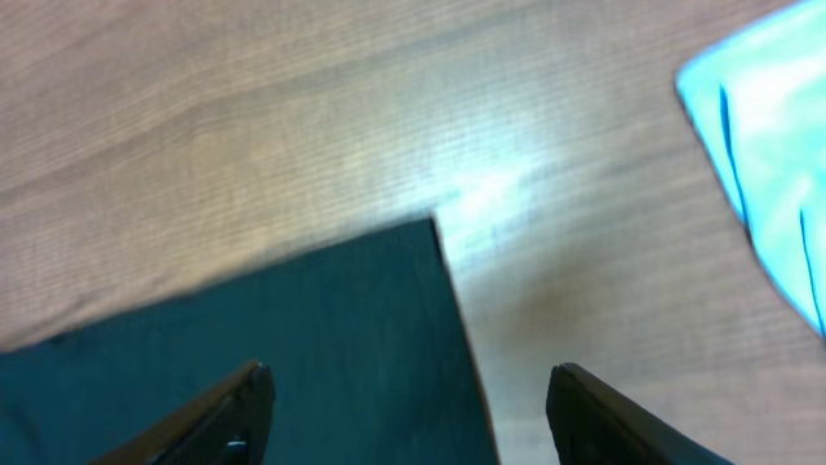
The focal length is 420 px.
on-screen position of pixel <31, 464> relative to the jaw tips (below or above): Below.
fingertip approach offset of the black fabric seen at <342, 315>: 13 centimetres.
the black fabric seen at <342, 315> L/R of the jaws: Left.
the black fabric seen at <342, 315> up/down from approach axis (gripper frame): 8 centimetres down.
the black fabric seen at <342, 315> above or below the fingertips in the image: Above.
